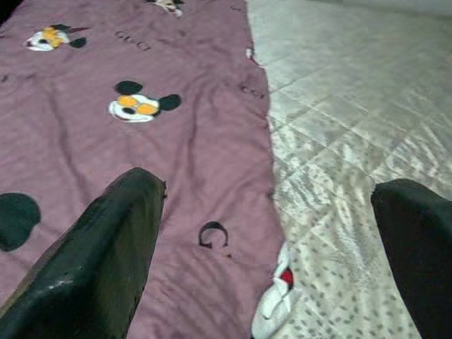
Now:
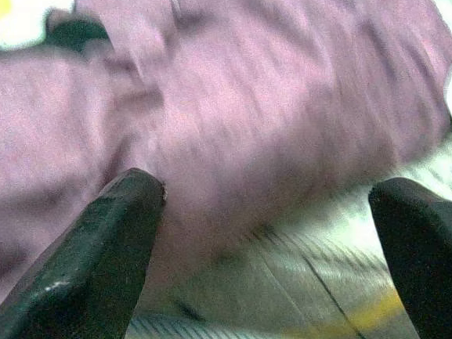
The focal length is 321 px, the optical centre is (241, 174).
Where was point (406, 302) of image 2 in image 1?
on the gripper
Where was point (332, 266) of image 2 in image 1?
out of view
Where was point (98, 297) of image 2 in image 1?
on the gripper
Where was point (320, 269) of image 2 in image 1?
out of view
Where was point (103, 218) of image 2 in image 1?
on the gripper
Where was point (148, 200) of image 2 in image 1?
on the gripper
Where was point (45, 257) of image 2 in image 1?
on the gripper
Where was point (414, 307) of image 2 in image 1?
on the gripper
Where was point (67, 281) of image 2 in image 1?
on the gripper
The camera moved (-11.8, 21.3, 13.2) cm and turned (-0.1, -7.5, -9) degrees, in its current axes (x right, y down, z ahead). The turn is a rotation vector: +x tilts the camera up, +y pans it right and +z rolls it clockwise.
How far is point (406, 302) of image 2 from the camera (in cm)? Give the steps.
In image 1: it moves with the camera, so can't triangulate
Estimated depth ≈ 8.3 cm
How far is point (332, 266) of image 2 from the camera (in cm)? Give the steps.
In image 1: out of view, so can't triangulate
Estimated depth ≈ 17.6 cm
